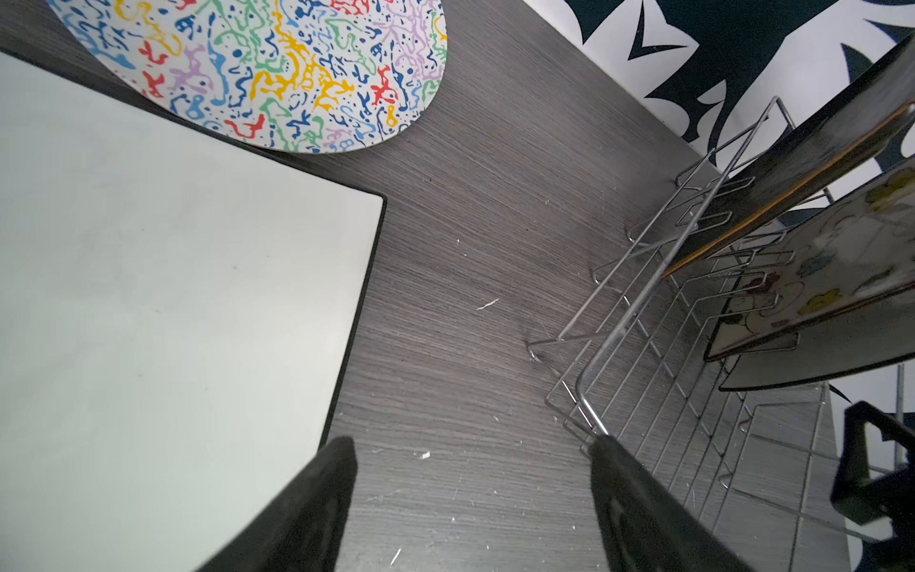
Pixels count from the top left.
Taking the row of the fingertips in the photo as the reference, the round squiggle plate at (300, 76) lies above it.
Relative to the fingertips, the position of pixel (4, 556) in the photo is lower.
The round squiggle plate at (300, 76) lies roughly 25.7 cm from the fingertips.
